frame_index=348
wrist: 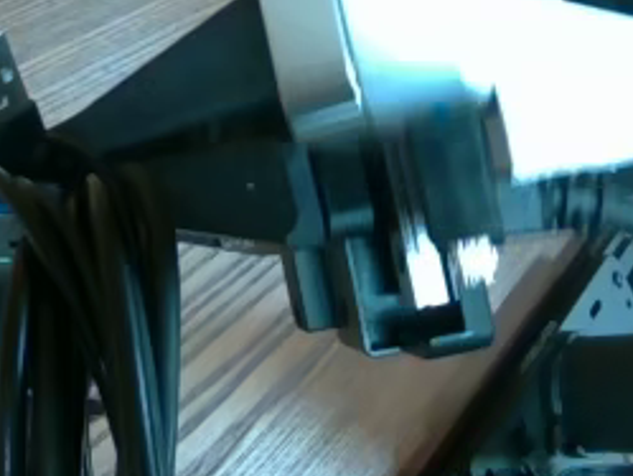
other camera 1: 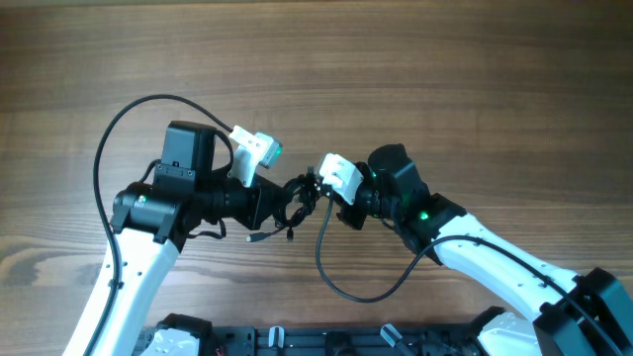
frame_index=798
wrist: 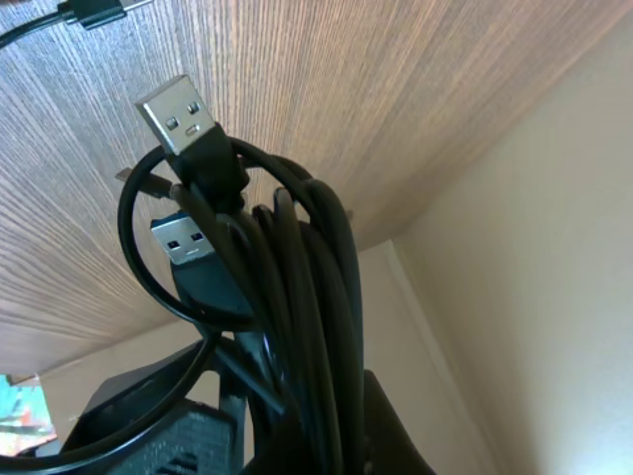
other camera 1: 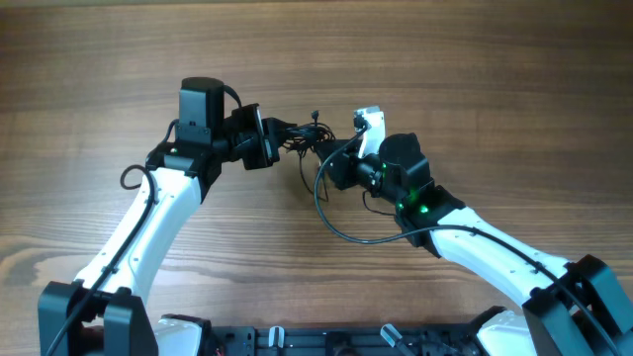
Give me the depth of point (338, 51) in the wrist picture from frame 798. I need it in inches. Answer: Around 10.6 in.
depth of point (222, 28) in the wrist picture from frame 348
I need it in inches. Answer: Around 6.0 in.
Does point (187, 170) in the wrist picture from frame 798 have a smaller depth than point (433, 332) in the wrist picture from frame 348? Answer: Yes.
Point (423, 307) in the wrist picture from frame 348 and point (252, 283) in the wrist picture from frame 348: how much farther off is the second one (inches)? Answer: Around 8.6 in.
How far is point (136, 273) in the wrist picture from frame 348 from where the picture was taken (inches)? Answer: Around 3.6 in.
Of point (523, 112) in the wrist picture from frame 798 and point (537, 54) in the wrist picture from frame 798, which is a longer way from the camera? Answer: Point (523, 112) in the wrist picture from frame 798.
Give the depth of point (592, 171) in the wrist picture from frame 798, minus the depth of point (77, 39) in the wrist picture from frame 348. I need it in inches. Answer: 5.5 in.
